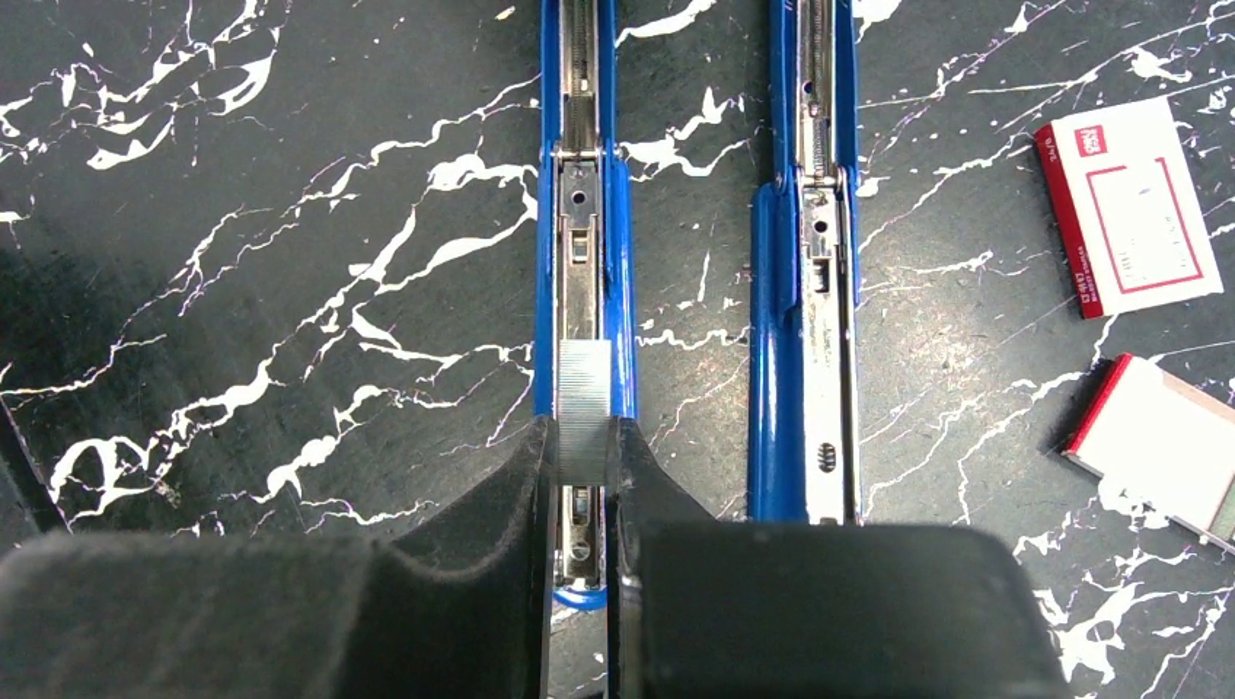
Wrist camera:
Looking through the camera, the red-and-white staple box is about 8.2 inches away.
The estimate for the length of the red-and-white staple box is 2.7 inches.
